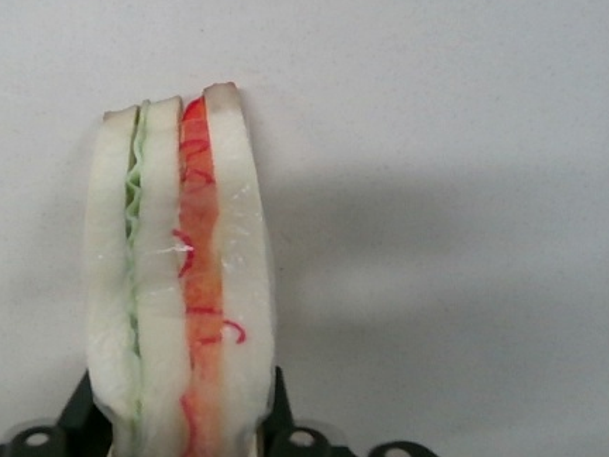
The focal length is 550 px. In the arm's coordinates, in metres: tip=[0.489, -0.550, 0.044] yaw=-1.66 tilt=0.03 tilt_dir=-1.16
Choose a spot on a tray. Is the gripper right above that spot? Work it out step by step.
Tray: at (447, 47)
Going straight down, the gripper lands at: (187, 392)
Offset right in the picture ≈ 0.090 m
Offset up in the picture ≈ 0.105 m
Picture right, in the arm's axes = (cos(yaw), sin(yaw)) = (cos(-1.66), sin(-1.66)) = (-0.089, -0.996)
Picture up, in the arm's axes = (-sin(yaw), cos(yaw)) = (0.996, -0.089)
Move = offset right × picture right + offset up × picture up = 0.090 × (-0.089, -0.996) + 0.105 × (0.996, -0.089) = (0.097, -0.099) m
Target = tip + move = (0.489, -0.550) + (0.097, -0.099) = (0.586, -0.649) m
Length of the move = √(0.097² + (-0.099)²) = 0.139 m
Lined up (within 0.02 m)? 0.139 ≥ 0.02, so no
